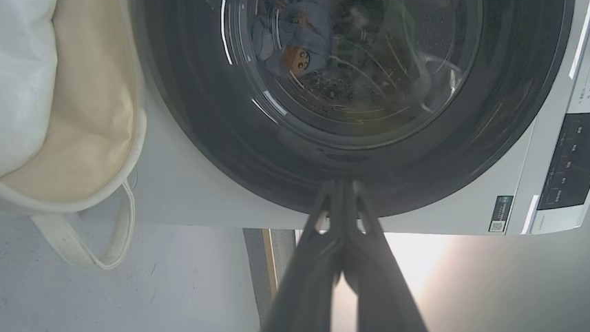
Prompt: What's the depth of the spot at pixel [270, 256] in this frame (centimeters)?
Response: About 159.2 cm.

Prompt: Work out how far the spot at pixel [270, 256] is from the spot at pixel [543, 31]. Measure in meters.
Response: Close to 1.430 m.

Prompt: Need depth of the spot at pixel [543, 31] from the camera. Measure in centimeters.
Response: Depth: 33.9 cm.

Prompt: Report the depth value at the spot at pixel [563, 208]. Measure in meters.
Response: The depth is 0.461 m.

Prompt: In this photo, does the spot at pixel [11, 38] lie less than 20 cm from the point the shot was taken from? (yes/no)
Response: no

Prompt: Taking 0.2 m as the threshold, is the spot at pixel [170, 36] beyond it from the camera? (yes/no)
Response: yes

